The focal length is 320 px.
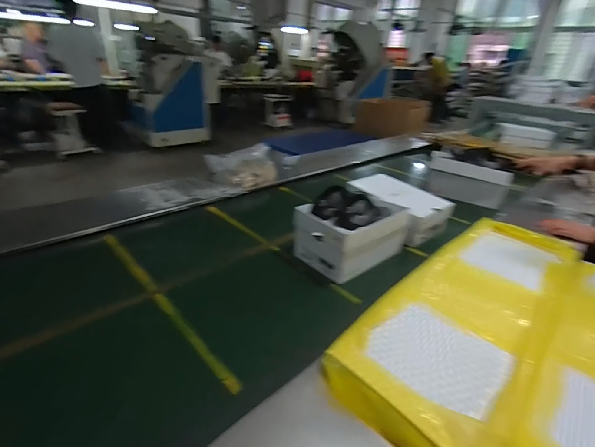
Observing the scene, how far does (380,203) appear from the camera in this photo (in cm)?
92.2

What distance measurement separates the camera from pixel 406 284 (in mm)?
797

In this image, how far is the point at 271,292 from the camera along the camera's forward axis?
28.74 inches

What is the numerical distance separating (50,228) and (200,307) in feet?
3.03

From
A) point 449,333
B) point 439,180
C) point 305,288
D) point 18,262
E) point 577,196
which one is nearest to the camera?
point 449,333

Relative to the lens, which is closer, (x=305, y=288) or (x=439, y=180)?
(x=305, y=288)

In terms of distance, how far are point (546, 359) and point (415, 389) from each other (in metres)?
0.29

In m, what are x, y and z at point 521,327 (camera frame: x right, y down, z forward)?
(0.473, 0.220, 0.681)

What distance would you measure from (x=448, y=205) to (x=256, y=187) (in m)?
0.78

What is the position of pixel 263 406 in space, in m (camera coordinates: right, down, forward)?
(-0.053, 0.284, 0.500)

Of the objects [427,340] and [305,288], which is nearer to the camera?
[427,340]

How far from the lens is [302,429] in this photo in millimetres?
482

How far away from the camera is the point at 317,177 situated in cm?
162.0

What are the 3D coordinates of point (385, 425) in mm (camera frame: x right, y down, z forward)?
(130, 299, 477)

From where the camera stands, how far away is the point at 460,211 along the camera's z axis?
1.55 meters

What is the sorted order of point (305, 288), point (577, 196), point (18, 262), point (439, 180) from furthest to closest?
point (577, 196) > point (439, 180) > point (18, 262) > point (305, 288)

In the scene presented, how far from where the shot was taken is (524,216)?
5.043 feet

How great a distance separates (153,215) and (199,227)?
0.567 feet

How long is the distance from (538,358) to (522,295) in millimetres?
180

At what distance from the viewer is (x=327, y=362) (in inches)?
21.93

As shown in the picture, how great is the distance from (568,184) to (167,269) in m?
2.10

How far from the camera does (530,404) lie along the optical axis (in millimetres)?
497

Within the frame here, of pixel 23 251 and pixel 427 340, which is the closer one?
pixel 427 340
